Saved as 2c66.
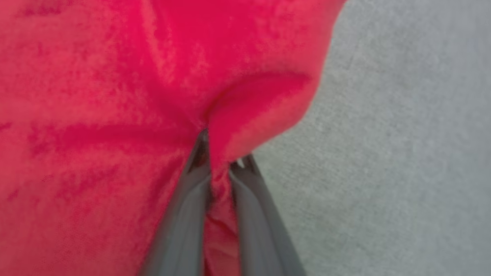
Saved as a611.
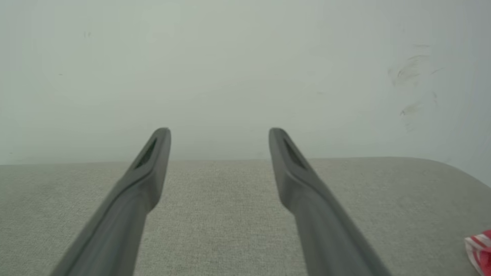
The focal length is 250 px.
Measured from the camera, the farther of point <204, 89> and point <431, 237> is point <204, 89>.
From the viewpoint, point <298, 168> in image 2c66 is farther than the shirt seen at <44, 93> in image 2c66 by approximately 5 cm.
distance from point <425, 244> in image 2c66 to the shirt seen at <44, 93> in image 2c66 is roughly 24 cm
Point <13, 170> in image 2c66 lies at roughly 10 cm from the camera.
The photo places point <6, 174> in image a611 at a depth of 45 cm.
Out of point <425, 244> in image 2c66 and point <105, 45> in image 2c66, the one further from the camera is point <425, 244> in image 2c66.
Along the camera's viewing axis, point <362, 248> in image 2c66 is 16 cm out.
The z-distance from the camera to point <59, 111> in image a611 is 63 cm.
